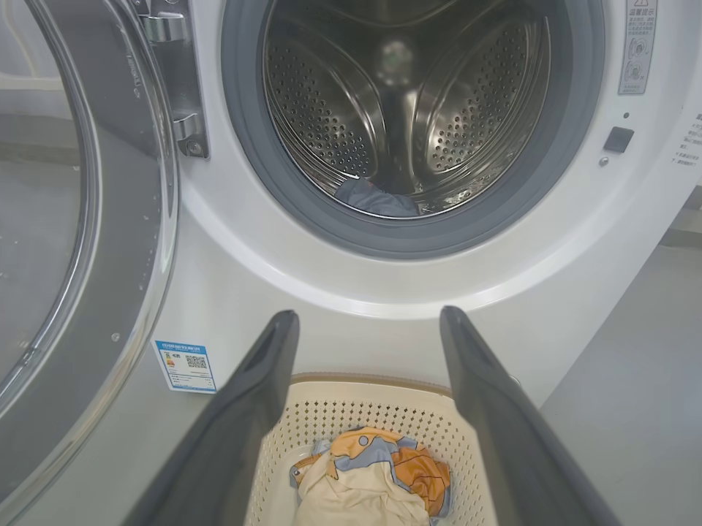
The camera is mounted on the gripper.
**is the camera less than 20 cm away from pixel (608, 160)
Write 1 for yes and 0 for no.**
0

**Give me the depth of pixel (297, 467). Answer in centimeters.**
47.3

**which is deeper pixel (208, 123) or pixel (350, 253)**
pixel (350, 253)

**Distance between pixel (297, 467) and pixel (345, 427) please
Answer in centimeters.**
7.7

